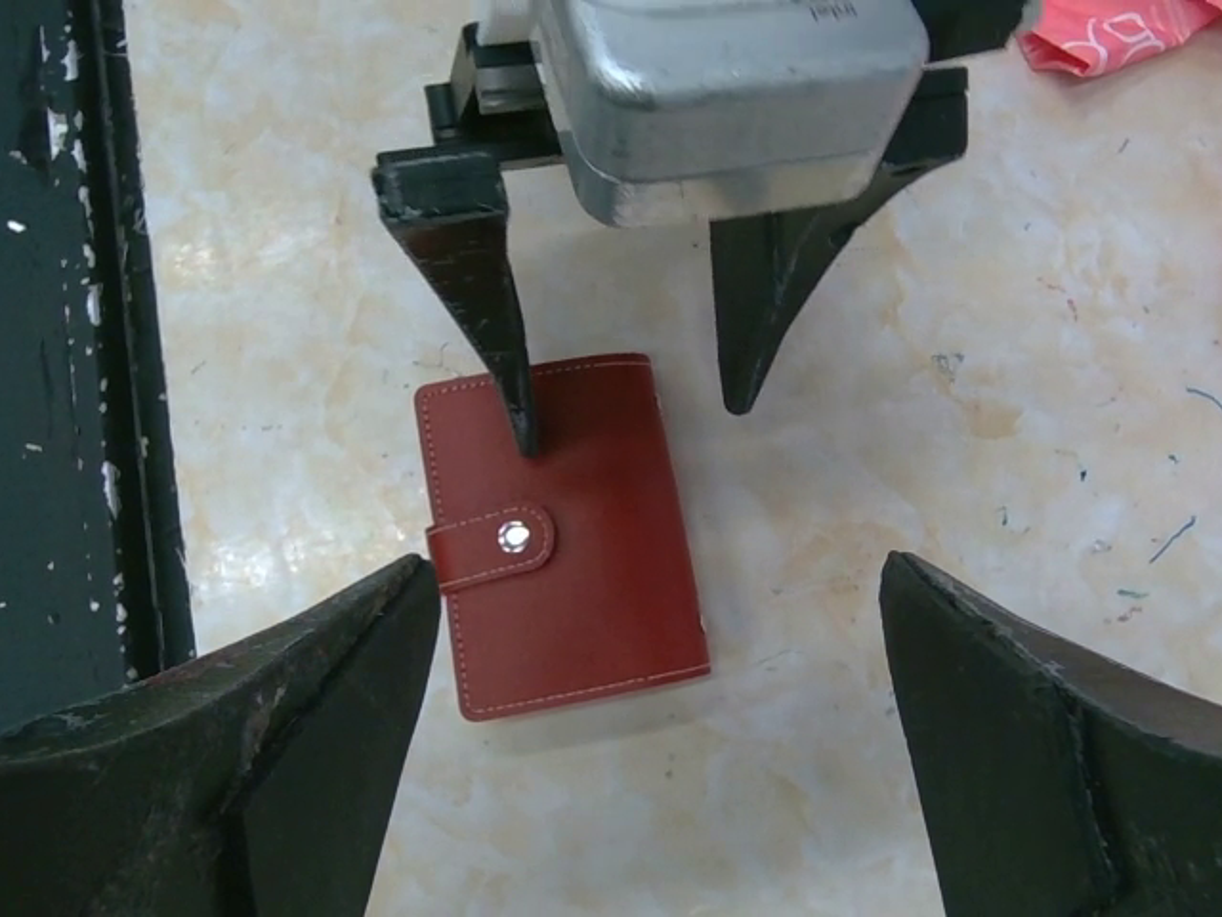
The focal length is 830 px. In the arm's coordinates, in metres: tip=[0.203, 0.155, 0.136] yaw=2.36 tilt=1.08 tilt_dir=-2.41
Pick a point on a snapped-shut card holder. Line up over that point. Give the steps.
Snapped-shut card holder: pixel (558, 549)
Where the gripper would land: (631, 601)
Gap right in the image ≈ -0.022 m
Gap up in the image ≈ 0.016 m
Image right, in the arm's axes = (cos(yaw), sin(yaw)) = (cos(2.36), sin(2.36)) = (-0.710, 0.704)
Image up, in the arm's axes = (-sin(yaw), cos(yaw)) = (-0.704, -0.710)
Move = gap right * image right + gap up * image up = -0.022 * (-0.710, 0.704) + 0.016 * (-0.704, -0.710) = (0.004, -0.027) m
New position = tip + move = (0.203, 0.155) + (0.004, -0.027) = (0.207, 0.128) m
Distance to move = sqrt(0.004^2 + (-0.027)^2) = 0.027 m
Already lined up (within 0.02 m)? 0.027 >= 0.02, so no
